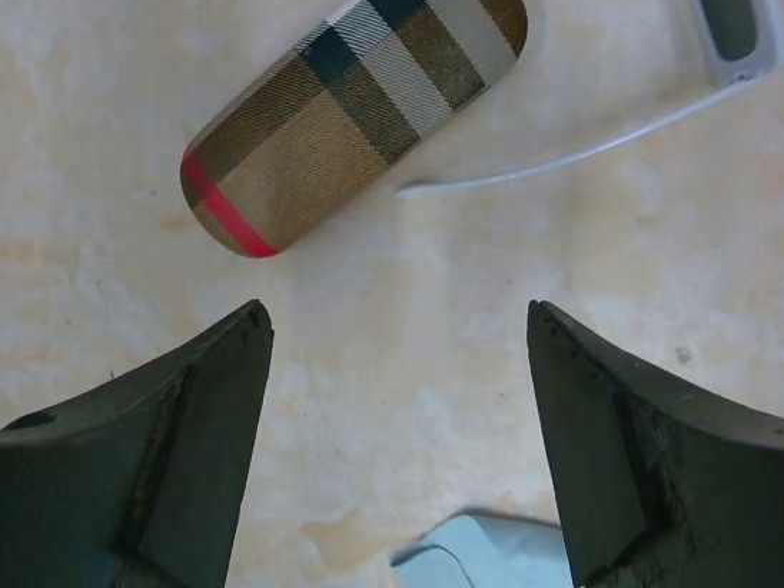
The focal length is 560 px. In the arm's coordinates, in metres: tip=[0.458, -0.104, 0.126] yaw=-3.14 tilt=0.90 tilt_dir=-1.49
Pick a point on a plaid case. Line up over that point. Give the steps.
Plaid case: pixel (432, 33)
Where the gripper would land: (425, 293)
Offset right in the image ~ 0.005 m
Offset up in the image ~ 0.100 m
Image right, in the arm's axes = (cos(yaw), sin(yaw)) = (cos(-3.14), sin(-3.14)) = (-1.000, -0.002)
Image up, in the arm's axes = (-sin(yaw), cos(yaw)) = (0.002, -1.000)
Move = offset right * image right + offset up * image up = 0.005 * (-1.000, -0.002) + 0.100 * (0.002, -1.000) = (-0.005, -0.100) m
Target = tip + move = (0.458, -0.104) + (-0.005, -0.100) = (0.453, -0.204) m
Distance to move = sqrt((-0.005)**2 + (-0.100)**2) = 0.100 m
Lined up already (within 0.02 m)? 0.100 >= 0.02, so no
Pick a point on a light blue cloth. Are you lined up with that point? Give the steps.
Light blue cloth: pixel (469, 551)
Where the gripper would land: (425, 293)
Offset right in the image ~ 0.020 m
Offset up in the image ~ -0.118 m
Image right, in the arm's axes = (cos(yaw), sin(yaw)) = (cos(-3.14), sin(-3.14)) = (-1.000, -0.002)
Image up, in the arm's axes = (-sin(yaw), cos(yaw)) = (0.002, -1.000)
Move = offset right * image right + offset up * image up = 0.020 * (-1.000, -0.002) + (-0.118) * (0.002, -1.000) = (-0.020, 0.118) m
Target = tip + move = (0.458, -0.104) + (-0.020, 0.118) = (0.438, 0.014) m
Distance to move = sqrt((-0.020)**2 + 0.118**2) = 0.120 m
Lined up (within 0.02 m)? 0.120 >= 0.02, so no
